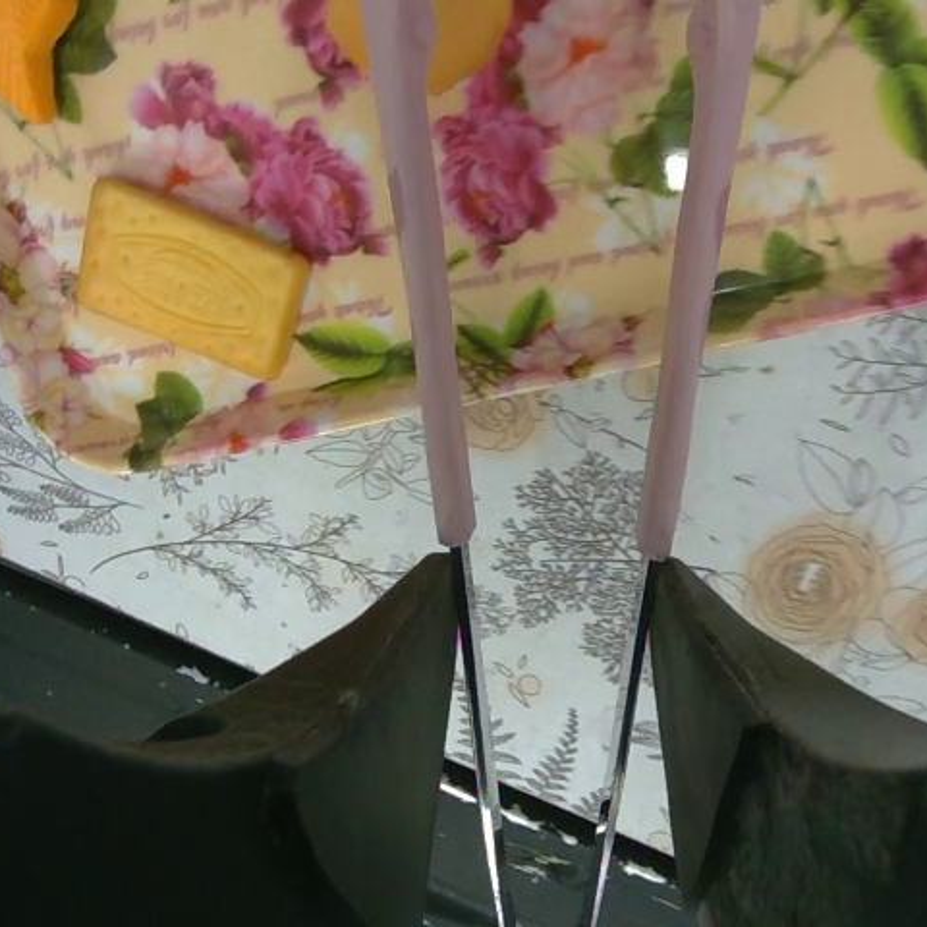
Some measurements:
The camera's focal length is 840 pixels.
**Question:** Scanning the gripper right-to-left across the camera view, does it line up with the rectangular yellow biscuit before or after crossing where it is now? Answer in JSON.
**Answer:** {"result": "after"}

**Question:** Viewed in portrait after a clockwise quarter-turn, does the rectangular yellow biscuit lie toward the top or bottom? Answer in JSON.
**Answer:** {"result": "top"}

